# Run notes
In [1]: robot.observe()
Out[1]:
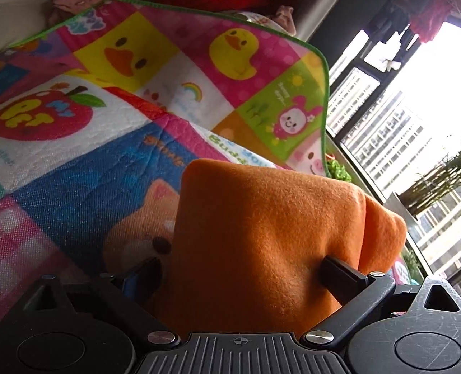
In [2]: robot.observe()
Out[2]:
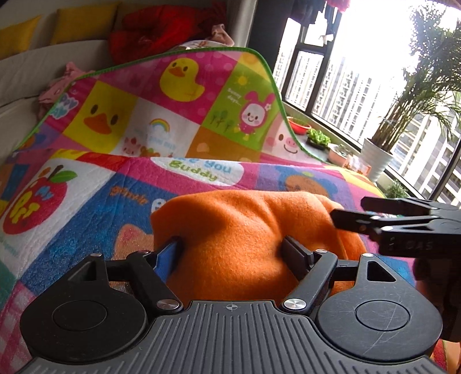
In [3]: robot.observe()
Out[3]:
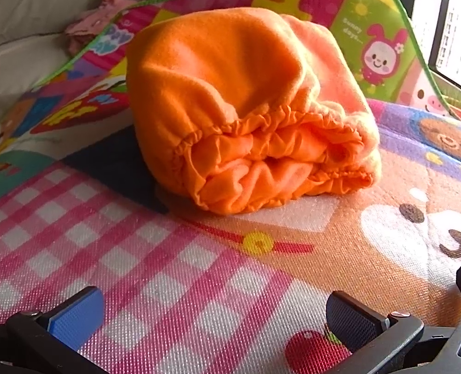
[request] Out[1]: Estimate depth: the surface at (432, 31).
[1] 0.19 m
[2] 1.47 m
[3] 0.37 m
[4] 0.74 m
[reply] [2] 1.47 m
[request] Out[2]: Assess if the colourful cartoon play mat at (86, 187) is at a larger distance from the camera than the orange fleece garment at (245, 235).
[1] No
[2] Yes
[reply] [2] Yes
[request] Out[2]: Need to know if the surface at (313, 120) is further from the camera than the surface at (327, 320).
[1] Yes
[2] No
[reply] [1] Yes
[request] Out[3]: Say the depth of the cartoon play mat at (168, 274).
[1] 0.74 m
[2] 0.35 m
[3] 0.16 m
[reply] [3] 0.16 m
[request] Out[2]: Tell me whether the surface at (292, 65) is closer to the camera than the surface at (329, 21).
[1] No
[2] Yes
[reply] [1] No
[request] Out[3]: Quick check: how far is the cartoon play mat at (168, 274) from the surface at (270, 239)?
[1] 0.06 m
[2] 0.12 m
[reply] [1] 0.06 m
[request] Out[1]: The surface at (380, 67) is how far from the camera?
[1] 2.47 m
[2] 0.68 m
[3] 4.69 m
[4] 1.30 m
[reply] [1] 2.47 m
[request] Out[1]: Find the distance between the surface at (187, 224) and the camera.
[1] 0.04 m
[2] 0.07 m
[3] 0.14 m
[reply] [3] 0.14 m
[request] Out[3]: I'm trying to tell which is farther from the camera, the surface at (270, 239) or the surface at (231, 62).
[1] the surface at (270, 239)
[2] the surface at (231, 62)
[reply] [2] the surface at (231, 62)
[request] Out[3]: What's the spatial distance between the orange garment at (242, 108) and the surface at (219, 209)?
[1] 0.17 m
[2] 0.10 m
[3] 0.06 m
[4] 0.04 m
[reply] [3] 0.06 m
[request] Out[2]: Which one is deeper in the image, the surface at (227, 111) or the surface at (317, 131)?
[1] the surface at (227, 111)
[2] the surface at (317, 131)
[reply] [2] the surface at (317, 131)
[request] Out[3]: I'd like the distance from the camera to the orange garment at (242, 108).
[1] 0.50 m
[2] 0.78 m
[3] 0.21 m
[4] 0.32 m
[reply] [3] 0.21 m
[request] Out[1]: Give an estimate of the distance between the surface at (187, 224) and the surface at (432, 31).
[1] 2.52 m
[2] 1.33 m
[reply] [1] 2.52 m
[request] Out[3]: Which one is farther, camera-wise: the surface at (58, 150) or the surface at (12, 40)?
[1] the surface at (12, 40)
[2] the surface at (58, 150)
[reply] [1] the surface at (12, 40)
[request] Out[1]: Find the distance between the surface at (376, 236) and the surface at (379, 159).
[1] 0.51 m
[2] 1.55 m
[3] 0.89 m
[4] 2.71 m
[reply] [4] 2.71 m
